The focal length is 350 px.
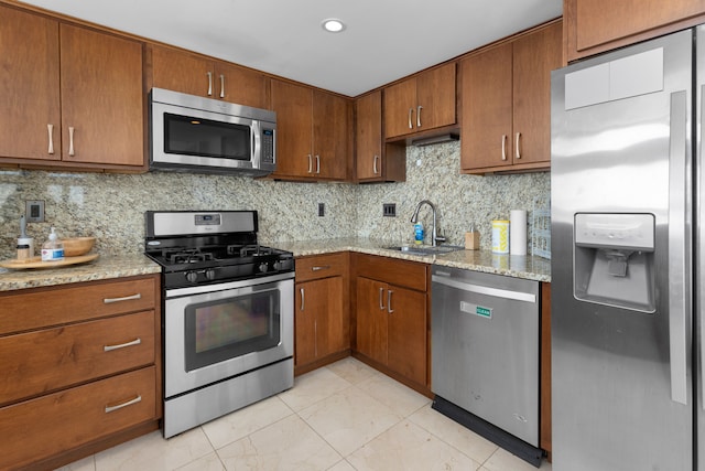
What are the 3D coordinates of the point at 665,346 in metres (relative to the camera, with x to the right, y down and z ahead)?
(1.07, 0.38, 1.19)

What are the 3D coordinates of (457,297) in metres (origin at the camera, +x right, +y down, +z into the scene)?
(0.59, 0.35, 1.97)

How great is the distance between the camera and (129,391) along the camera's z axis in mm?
1784

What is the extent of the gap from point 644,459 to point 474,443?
78cm

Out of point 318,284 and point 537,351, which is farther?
point 318,284

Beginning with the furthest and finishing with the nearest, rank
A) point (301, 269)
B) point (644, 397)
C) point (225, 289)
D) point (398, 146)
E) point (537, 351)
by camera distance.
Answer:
point (398, 146) > point (301, 269) > point (225, 289) > point (537, 351) > point (644, 397)

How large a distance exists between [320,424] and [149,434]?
0.94 metres

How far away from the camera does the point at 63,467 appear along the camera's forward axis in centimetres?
167

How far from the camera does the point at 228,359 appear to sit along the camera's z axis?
207cm

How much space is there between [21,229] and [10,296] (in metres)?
0.66

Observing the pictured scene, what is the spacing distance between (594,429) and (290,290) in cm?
173

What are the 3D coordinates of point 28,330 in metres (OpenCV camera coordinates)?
(-1.42, 0.41, 1.52)

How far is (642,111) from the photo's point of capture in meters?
1.21

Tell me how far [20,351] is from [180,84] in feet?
5.39

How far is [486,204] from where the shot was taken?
2514 millimetres

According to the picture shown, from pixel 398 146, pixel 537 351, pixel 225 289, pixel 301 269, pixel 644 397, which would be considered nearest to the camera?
pixel 644 397

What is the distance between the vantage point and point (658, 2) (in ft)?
4.00

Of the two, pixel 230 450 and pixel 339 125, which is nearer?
pixel 230 450

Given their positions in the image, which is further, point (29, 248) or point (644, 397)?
point (29, 248)

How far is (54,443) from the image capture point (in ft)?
5.23

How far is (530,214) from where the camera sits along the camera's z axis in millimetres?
2256

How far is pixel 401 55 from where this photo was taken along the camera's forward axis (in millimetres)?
2318

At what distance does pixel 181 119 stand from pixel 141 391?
60.5 inches
